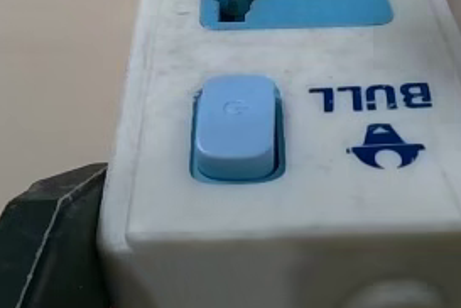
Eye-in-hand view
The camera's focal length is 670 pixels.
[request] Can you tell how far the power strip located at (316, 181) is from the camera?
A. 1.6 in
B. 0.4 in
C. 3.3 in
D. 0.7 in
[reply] C
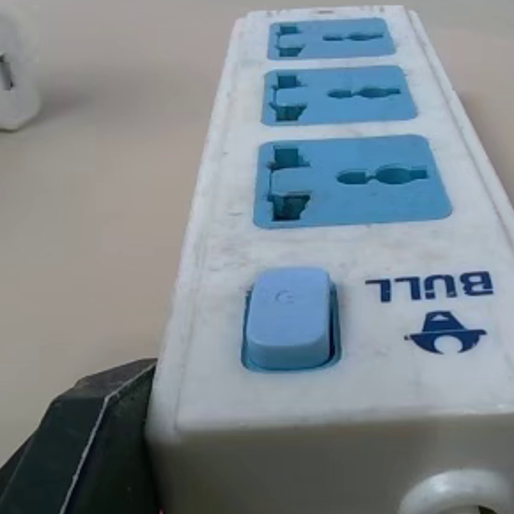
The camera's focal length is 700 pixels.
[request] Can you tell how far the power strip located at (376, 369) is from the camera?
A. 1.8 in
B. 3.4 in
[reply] B
